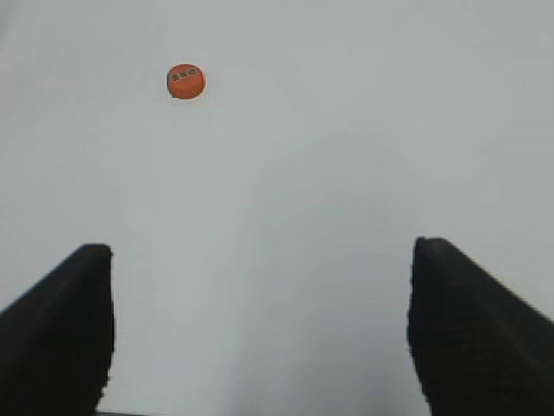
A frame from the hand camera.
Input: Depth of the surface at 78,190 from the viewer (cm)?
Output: around 42.1 cm
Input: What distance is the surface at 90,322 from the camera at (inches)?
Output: around 4.2 in
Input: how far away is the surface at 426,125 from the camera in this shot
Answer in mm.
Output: around 463 mm
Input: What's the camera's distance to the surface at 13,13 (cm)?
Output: around 52.0 cm
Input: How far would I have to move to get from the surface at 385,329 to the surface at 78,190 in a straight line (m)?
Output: around 0.230 m
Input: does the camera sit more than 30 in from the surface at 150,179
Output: nope
